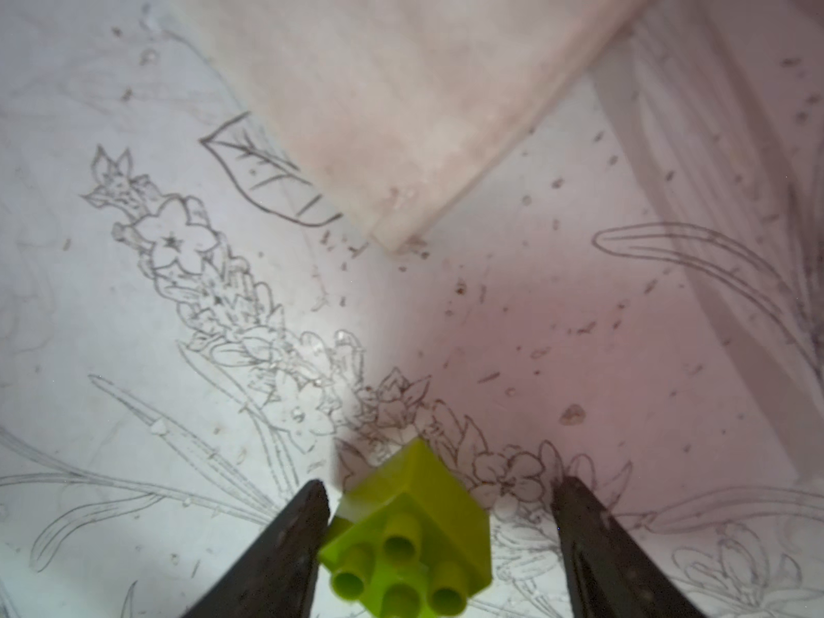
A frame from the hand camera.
### distance from fingertips to the lime square brick near (410, 535)?
Around 2.1 centimetres

